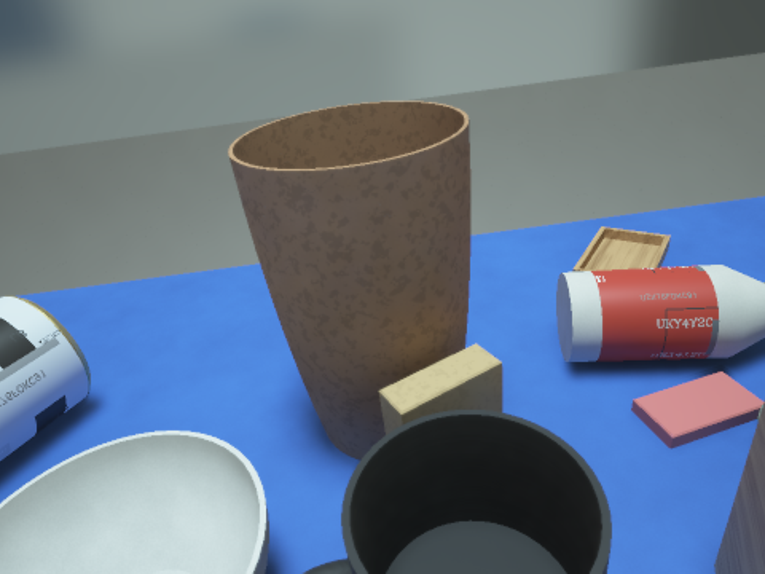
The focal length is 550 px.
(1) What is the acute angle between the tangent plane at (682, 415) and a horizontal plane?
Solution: 0°.
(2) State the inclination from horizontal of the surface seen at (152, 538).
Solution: 44°.
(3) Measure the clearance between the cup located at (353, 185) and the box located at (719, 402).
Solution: 9 cm.
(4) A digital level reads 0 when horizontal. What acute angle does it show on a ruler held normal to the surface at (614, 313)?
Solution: 37°.
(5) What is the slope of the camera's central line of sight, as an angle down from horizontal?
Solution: 30°.
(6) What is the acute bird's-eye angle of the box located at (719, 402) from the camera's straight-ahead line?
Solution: 78°.
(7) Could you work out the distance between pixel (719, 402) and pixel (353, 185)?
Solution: 21 cm.
